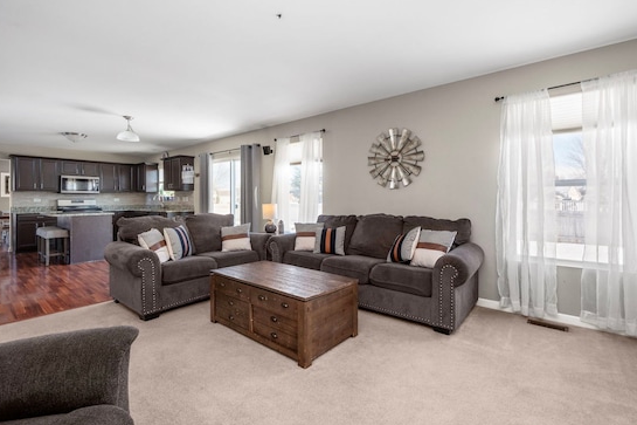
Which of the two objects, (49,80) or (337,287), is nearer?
(337,287)

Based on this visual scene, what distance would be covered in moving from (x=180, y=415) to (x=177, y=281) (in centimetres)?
177

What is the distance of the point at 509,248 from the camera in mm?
3280

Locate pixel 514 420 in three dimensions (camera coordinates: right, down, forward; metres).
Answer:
(1.07, 1.13, 1.78)

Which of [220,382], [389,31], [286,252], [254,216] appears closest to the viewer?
[220,382]

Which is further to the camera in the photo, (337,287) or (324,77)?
(324,77)

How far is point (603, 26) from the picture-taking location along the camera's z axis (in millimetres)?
2467

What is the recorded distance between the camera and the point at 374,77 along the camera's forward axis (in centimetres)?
352

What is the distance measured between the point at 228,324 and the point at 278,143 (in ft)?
11.2

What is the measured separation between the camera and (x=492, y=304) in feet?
11.4

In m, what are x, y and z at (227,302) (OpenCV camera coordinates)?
(-0.84, 0.82, 2.97)

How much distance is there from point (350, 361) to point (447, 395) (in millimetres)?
691

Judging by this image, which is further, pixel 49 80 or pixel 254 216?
pixel 254 216

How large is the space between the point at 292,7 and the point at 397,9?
29.9 inches

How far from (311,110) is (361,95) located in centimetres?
96

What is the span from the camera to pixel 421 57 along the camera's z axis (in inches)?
119

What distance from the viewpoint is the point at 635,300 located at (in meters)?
2.69

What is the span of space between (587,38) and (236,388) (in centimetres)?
388

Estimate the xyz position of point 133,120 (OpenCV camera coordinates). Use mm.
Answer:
(-3062, -1542, 5220)

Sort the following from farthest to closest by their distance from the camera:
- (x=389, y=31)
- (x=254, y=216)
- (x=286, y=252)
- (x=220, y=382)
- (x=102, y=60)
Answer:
(x=254, y=216) > (x=286, y=252) > (x=102, y=60) > (x=389, y=31) > (x=220, y=382)

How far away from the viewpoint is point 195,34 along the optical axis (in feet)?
8.43

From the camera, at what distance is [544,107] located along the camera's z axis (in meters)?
3.07

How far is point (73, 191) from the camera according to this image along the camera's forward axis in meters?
7.95
